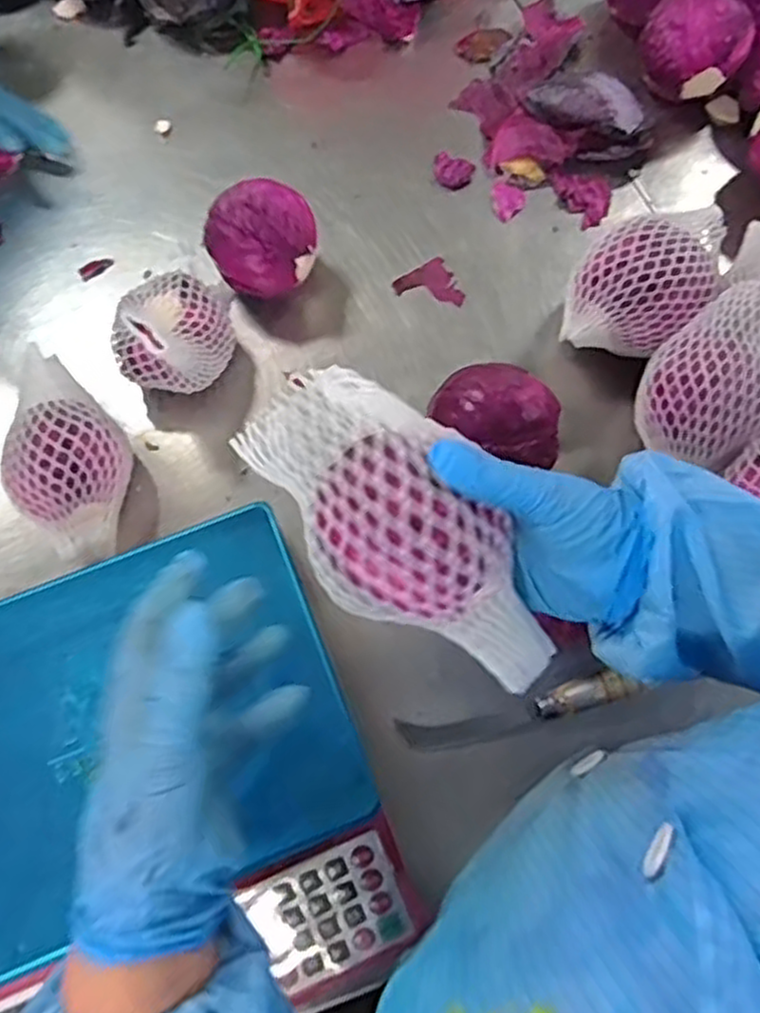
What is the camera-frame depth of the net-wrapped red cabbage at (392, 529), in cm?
38.1
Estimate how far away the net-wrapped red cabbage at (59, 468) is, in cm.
63.5
